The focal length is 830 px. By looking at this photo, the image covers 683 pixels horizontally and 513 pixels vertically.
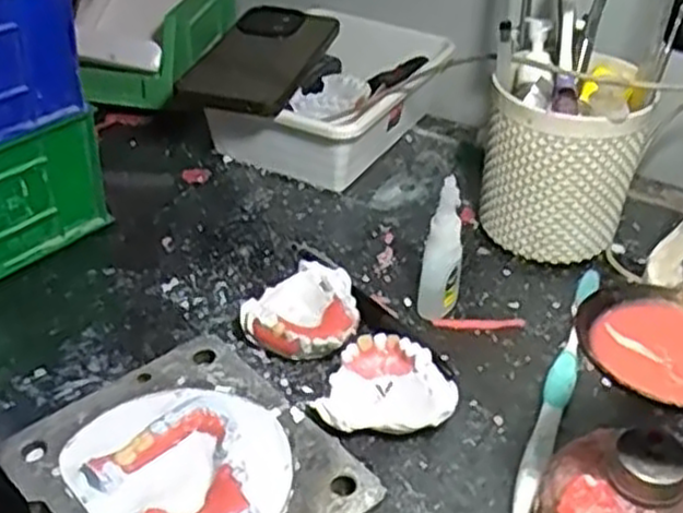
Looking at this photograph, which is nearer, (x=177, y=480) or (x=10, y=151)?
(x=177, y=480)

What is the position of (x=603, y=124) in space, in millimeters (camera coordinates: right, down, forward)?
(145, -73, 460)

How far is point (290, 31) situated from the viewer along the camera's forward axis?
2.091 feet

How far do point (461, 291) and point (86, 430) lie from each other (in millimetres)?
237

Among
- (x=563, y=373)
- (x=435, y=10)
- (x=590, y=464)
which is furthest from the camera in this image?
(x=435, y=10)

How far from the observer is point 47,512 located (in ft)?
1.086

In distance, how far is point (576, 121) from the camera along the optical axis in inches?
18.06

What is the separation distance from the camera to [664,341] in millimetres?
332

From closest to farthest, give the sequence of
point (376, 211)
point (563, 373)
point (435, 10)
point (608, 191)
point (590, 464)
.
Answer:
point (590, 464) → point (563, 373) → point (608, 191) → point (376, 211) → point (435, 10)

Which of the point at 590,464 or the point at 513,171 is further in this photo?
the point at 513,171

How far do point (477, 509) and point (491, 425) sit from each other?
0.053 metres

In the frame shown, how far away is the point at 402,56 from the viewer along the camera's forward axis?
659 mm

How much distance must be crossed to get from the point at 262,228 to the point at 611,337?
0.278 m

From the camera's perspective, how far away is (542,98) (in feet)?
1.640

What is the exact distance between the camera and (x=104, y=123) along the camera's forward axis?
2.103 ft

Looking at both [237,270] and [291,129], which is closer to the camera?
[237,270]

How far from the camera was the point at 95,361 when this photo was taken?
451 millimetres

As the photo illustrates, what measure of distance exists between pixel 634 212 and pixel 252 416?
0.340 m

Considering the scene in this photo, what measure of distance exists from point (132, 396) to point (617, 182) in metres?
0.304

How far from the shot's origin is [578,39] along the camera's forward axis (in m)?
0.504

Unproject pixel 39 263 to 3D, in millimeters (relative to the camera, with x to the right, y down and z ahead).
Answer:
(-186, 4, 510)

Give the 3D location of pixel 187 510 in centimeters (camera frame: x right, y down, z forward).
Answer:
(-6.3, 10.5, 34.2)

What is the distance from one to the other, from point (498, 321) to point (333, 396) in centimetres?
12.3
